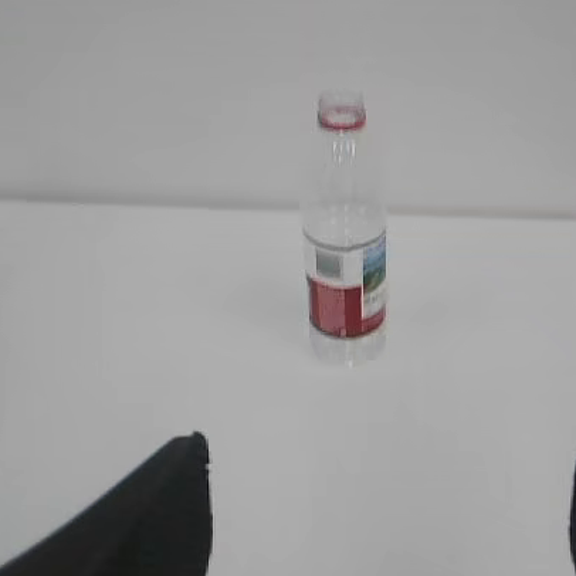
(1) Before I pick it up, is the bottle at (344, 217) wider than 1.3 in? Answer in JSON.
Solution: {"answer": true}
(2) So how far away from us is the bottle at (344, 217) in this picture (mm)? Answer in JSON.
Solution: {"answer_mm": 475}
